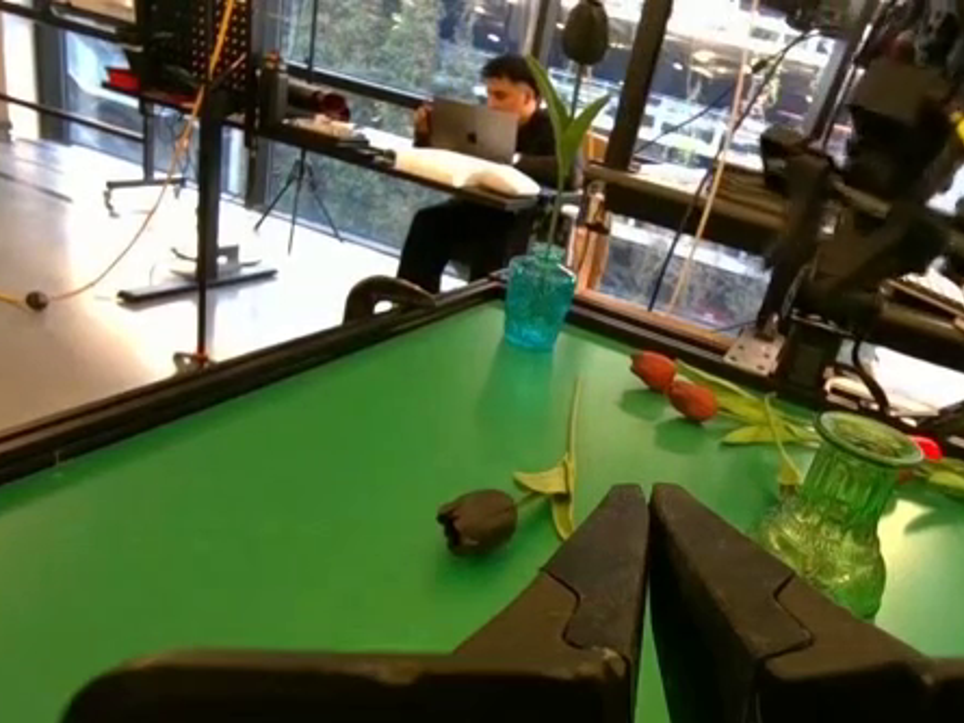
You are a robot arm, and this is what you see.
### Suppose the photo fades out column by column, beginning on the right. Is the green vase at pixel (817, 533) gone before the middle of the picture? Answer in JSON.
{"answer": "yes"}

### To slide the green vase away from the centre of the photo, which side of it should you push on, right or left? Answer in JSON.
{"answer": "left"}

